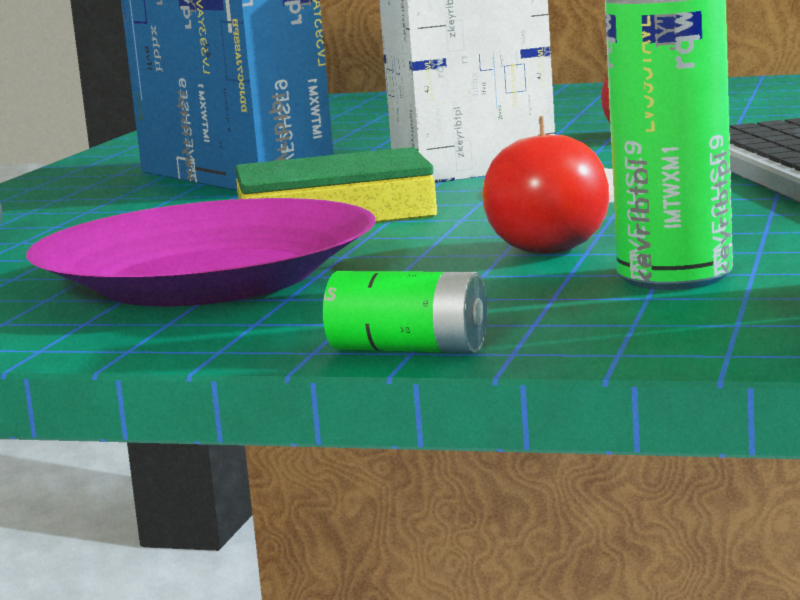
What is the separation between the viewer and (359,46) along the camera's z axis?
4.917ft

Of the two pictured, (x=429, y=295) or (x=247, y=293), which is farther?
(x=247, y=293)

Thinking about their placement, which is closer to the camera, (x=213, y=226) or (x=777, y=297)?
(x=777, y=297)

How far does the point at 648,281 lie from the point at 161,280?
222 millimetres

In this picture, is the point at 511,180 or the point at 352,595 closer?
the point at 511,180

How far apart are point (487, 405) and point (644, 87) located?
0.569 ft

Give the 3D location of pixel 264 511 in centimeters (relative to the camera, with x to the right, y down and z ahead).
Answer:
(-13.9, 21.7, 165.8)

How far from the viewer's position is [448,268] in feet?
2.646

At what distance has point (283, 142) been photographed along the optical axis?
1.043 metres

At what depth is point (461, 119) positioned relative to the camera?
1029mm

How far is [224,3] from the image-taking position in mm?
1025

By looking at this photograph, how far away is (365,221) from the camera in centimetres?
82.3

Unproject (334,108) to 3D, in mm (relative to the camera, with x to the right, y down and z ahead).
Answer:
(-57, -168, 1416)

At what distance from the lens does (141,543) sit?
2327mm

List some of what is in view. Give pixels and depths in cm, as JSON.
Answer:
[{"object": "battery", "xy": [405, 311], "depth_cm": 65.1}]

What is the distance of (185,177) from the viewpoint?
3.654ft

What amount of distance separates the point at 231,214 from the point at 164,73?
248 mm

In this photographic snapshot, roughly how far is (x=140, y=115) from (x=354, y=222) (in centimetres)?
36.1
